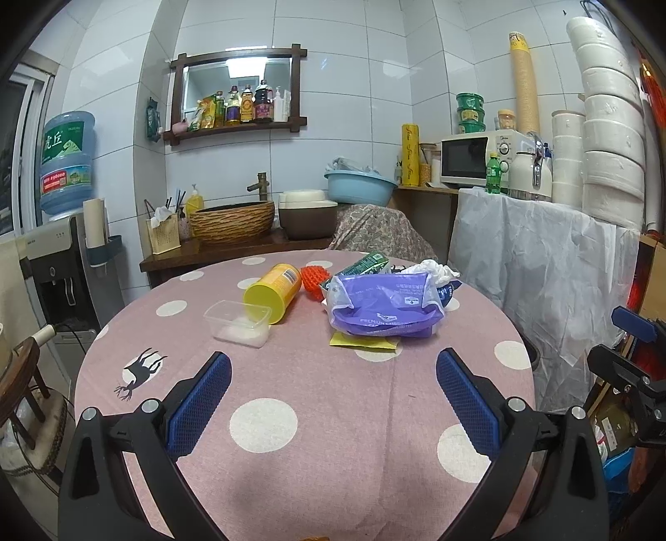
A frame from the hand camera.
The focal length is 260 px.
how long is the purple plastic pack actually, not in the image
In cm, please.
15.2 cm
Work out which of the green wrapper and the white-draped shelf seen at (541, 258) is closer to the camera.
the green wrapper
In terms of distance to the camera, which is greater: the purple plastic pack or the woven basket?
the woven basket
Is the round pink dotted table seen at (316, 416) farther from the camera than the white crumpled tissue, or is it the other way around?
the white crumpled tissue
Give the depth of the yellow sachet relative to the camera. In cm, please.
33.3 cm
